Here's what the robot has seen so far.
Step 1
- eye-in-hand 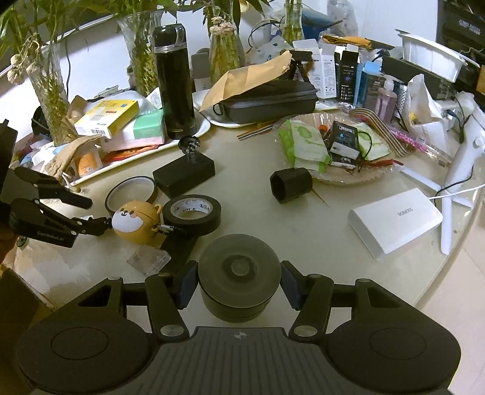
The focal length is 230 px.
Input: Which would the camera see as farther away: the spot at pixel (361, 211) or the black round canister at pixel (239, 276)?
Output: the spot at pixel (361, 211)
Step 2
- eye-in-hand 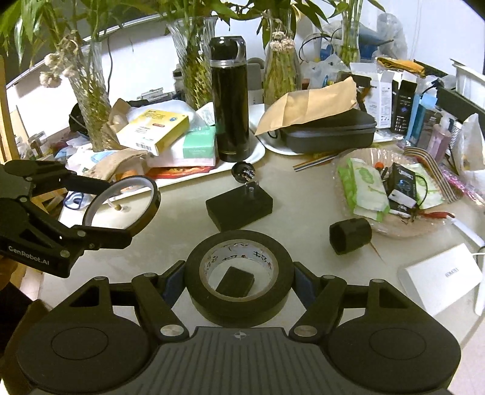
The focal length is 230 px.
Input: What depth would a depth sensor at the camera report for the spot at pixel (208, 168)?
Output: 39.9 cm
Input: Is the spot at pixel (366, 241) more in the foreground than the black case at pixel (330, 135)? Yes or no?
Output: yes
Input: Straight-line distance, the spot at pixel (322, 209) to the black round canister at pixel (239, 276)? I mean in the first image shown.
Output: 22.2 cm
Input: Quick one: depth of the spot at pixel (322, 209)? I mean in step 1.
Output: 30.3 cm
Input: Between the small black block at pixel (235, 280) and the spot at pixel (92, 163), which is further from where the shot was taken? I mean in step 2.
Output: the spot at pixel (92, 163)
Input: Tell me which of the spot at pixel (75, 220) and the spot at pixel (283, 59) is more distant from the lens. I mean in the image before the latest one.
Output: the spot at pixel (283, 59)
